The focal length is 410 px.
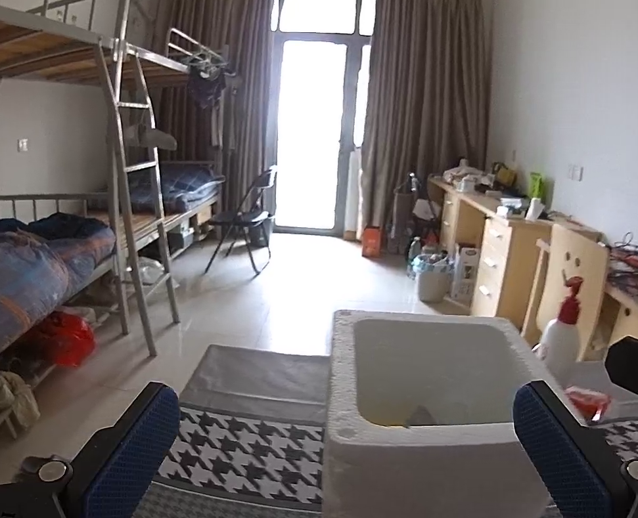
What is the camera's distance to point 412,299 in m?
2.759

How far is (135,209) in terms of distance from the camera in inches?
105.34

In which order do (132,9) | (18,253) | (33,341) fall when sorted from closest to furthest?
(18,253)
(33,341)
(132,9)

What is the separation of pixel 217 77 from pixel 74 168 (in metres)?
1.343

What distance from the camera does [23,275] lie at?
3.333 feet

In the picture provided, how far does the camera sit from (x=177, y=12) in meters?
3.371

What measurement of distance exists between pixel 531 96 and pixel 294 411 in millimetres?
3035

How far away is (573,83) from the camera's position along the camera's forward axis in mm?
1988

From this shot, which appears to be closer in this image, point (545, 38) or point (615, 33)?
point (615, 33)

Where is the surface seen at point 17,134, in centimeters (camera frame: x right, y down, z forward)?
(-197.9, -81.4, 200.3)

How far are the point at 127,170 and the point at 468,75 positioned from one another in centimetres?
320.3

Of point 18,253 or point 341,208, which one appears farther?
point 341,208

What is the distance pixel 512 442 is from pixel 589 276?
113.2 cm

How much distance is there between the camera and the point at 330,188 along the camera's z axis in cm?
399.9

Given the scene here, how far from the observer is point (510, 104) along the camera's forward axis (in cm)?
299.3

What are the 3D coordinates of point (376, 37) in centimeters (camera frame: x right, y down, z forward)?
(51.5, -209.9, 338.2)

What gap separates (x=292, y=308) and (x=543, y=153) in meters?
2.030

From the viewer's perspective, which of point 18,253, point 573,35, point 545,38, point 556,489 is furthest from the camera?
point 545,38

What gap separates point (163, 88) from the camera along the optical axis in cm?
360.1

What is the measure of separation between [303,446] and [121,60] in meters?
1.928

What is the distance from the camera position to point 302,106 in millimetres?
3772

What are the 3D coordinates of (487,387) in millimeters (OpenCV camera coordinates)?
(162, 125, 353)

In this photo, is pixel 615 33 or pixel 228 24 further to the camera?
pixel 228 24
